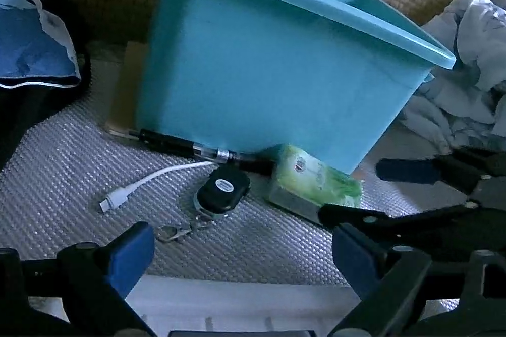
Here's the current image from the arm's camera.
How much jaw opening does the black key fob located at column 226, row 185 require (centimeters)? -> Probably around 2.8 cm.
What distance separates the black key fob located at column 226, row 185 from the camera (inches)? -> Looks like 10.6 in.
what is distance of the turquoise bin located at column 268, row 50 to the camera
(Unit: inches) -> Close to 9.9 in.
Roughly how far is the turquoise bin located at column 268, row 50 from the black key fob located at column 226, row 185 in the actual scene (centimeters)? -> They're about 9.9 cm apart.
